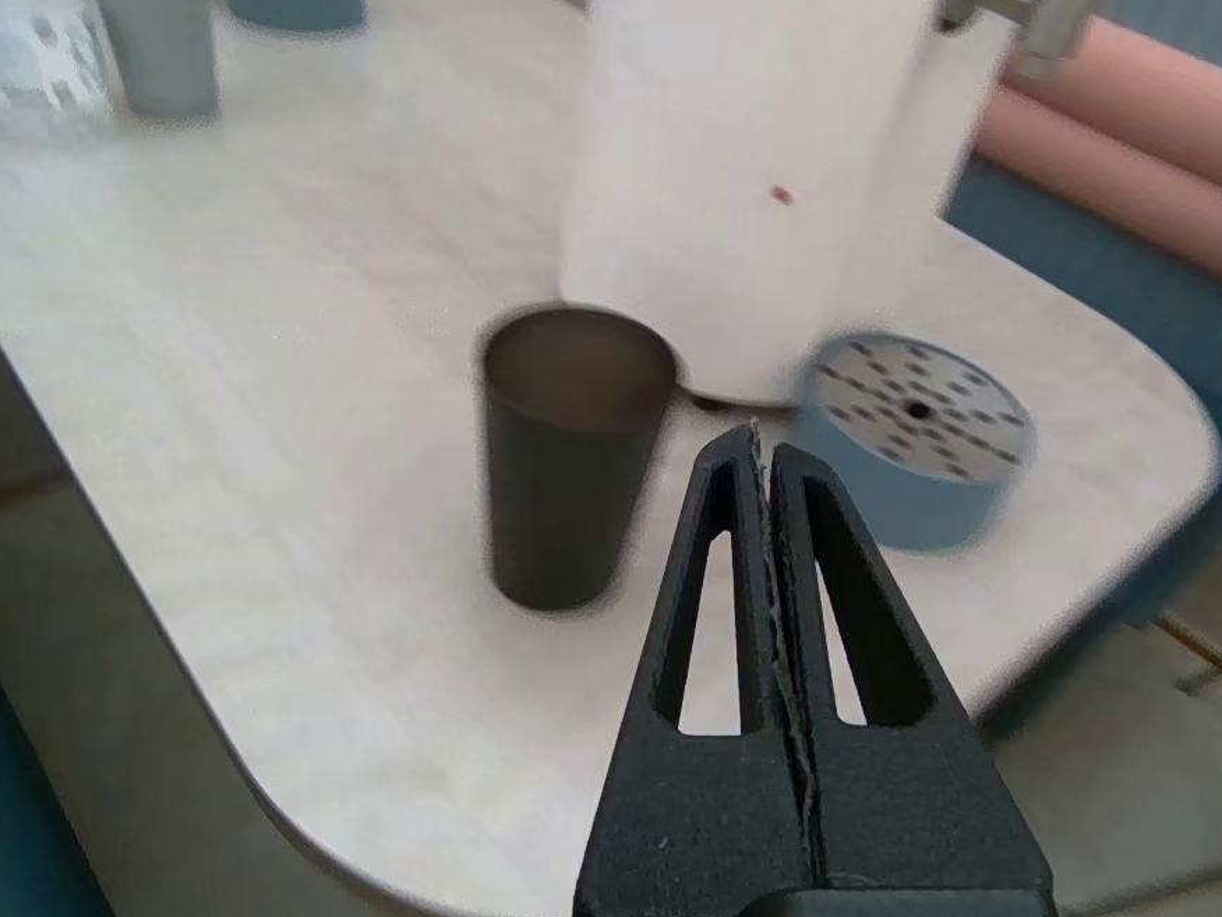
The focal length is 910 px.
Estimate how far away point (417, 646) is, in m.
0.37
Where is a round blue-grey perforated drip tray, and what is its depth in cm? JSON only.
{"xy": [911, 420], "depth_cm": 46.6}
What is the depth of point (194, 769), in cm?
111.3
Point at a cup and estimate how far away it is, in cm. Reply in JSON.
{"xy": [576, 364], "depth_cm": 36.7}
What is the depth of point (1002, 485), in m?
0.45
